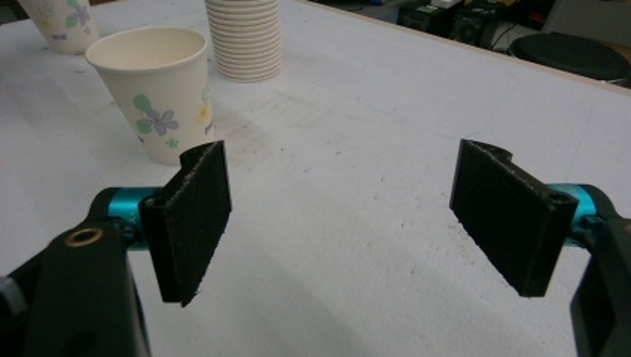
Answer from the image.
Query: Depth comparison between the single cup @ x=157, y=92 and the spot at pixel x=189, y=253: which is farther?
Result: single cup @ x=157, y=92
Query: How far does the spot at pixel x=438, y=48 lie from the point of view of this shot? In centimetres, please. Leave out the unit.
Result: 41.3
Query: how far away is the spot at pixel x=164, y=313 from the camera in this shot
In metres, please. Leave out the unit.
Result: 0.162
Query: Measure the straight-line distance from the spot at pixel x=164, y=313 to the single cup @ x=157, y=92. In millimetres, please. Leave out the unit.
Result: 128
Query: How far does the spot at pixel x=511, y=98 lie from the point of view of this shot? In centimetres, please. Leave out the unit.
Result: 32.2
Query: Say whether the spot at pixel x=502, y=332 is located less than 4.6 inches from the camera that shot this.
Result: No
